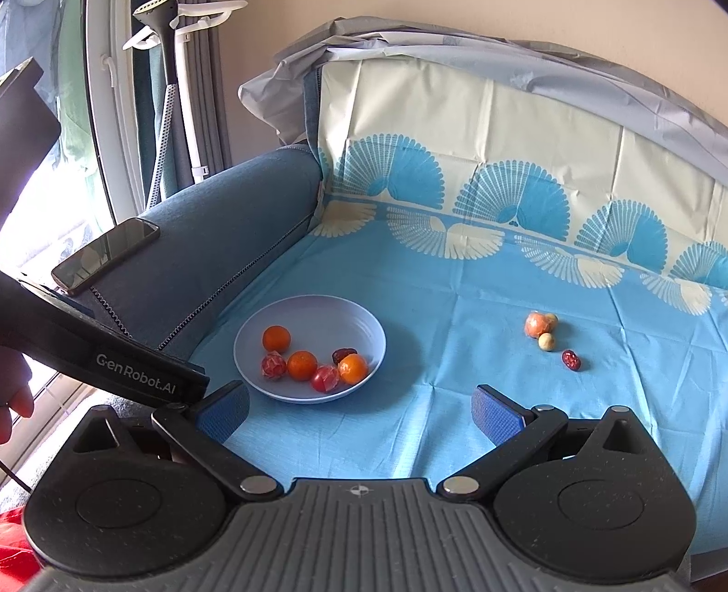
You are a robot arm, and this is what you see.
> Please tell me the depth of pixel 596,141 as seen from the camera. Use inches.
22.7
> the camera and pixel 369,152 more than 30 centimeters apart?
yes
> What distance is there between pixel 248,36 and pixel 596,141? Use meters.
1.043
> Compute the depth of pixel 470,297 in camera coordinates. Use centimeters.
55.9
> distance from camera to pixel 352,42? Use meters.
0.656
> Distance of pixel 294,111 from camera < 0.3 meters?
no
